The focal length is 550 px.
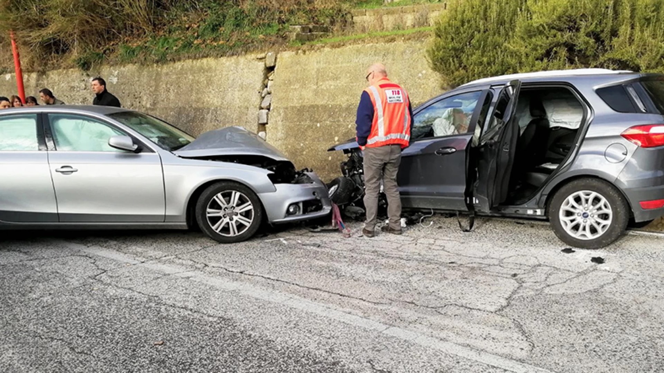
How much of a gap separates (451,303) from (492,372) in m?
1.04

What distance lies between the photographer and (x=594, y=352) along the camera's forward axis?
11.1 feet

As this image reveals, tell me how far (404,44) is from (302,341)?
7.05m

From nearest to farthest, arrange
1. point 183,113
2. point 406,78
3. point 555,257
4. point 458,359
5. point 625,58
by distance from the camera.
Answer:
point 458,359, point 555,257, point 625,58, point 406,78, point 183,113

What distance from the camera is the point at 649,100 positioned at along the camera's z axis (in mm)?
5191

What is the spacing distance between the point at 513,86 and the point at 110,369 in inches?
178

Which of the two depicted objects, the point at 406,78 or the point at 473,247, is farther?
the point at 406,78

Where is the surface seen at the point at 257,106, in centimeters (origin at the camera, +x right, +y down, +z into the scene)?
(-150, -162, 1112)

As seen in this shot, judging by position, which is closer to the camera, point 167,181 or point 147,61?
point 167,181

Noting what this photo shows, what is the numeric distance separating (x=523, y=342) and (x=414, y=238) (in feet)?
8.71

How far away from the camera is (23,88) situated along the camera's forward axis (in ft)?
44.4

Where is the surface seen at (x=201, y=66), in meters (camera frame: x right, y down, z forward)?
(-2.82, -2.60, 11.93)

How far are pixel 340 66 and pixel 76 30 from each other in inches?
300

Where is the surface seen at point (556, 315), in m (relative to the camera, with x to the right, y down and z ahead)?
(1.59, 0.92, 3.91)

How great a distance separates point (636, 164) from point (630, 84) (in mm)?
803

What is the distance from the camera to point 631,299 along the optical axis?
4.17 m

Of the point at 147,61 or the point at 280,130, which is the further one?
the point at 147,61

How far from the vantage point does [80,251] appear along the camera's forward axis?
5.90 m

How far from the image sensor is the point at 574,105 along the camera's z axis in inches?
242

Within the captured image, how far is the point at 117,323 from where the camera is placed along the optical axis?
3943 mm

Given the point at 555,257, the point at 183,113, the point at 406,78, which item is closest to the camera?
the point at 555,257

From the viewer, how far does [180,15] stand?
529 inches

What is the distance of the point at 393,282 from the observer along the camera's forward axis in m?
4.67
